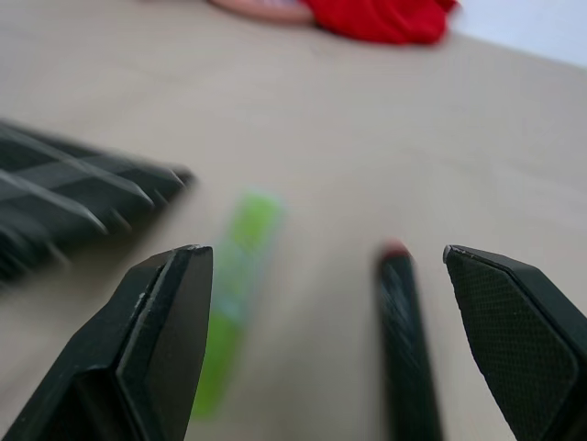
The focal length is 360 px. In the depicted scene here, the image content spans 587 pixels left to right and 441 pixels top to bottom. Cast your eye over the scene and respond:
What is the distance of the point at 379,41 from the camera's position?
50.1cm

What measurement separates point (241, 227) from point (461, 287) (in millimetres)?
118

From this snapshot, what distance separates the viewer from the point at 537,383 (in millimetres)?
65

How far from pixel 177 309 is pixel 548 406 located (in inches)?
2.69

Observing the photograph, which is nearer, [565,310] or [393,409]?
[565,310]

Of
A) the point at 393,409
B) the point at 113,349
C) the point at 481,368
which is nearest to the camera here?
the point at 113,349

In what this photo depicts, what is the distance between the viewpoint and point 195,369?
0.267 ft

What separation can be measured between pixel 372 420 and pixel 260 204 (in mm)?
119

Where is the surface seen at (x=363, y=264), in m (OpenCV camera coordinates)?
(0.039, 0.022, 0.185)

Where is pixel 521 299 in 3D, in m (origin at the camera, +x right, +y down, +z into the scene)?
(0.045, 0.015, 0.069)

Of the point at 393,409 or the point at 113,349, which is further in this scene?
the point at 393,409

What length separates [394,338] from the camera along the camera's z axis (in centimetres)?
15.0

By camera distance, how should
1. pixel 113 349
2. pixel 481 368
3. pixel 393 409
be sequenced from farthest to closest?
pixel 393 409 > pixel 481 368 > pixel 113 349

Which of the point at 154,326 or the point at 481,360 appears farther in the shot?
the point at 481,360

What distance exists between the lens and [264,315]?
0.154 metres

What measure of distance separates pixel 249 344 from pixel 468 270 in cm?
8.7

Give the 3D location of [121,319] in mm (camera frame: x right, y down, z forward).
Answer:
(-28, 17, 62)

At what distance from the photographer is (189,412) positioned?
7.6cm

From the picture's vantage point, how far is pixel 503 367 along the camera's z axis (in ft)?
0.248

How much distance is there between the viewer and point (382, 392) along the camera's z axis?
0.141 meters

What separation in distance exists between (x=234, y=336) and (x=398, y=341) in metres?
0.067

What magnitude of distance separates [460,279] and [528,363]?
0.100 feet

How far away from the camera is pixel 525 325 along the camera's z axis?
0.068 meters
